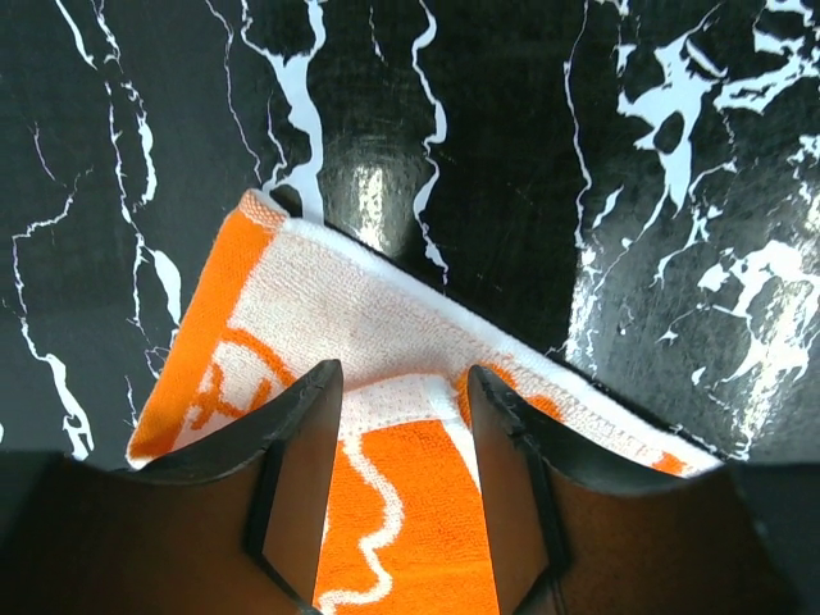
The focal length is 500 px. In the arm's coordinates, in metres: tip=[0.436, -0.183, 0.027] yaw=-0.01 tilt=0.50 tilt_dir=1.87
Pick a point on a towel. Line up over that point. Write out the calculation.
Towel: at (291, 295)
Going straight down, the gripper lands at: (411, 359)
Gap right in the picture ≈ -0.039 m
Gap up in the picture ≈ 0.019 m
Picture right, in the arm's axes = (cos(yaw), sin(yaw)) = (cos(-0.01), sin(-0.01)) = (1.000, -0.010)
Picture up, in the arm's axes = (-sin(yaw), cos(yaw)) = (0.010, 1.000)
Move = gap right · picture right + gap up · picture up = -0.039 · (1.000, -0.010) + 0.019 · (0.010, 1.000) = (-0.039, 0.019) m
Goal = tip + move = (0.436, -0.183) + (-0.039, 0.019) = (0.397, -0.164) m
Distance to move = √((-0.039)² + 0.019²) = 0.043 m
Lined up before the move (within 0.02 m)? 0.043 ≥ 0.02, so no
